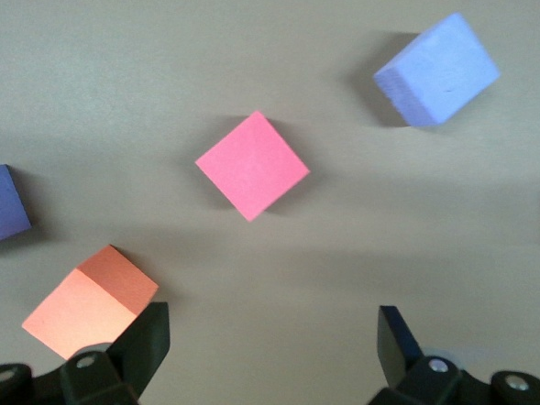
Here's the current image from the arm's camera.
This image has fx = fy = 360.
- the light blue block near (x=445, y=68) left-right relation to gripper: right
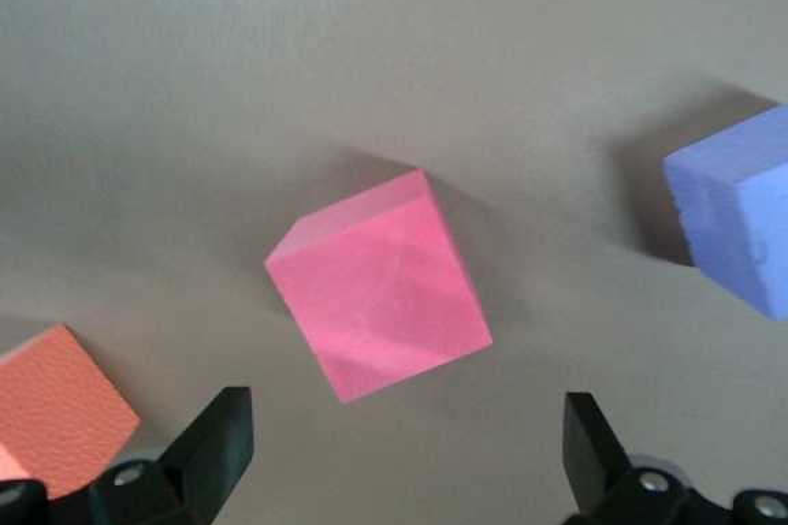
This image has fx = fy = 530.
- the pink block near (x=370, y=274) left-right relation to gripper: left
